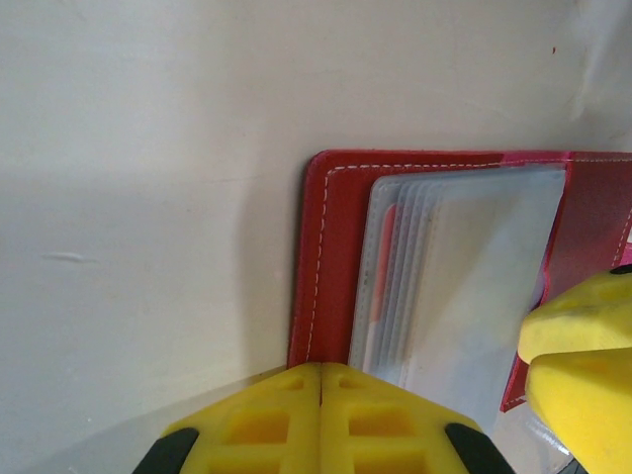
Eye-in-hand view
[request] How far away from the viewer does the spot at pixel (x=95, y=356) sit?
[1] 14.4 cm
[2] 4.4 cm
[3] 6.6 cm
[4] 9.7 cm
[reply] [3]
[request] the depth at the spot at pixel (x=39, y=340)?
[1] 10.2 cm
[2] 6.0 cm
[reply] [2]
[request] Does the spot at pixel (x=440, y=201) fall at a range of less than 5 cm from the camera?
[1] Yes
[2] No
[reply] [2]
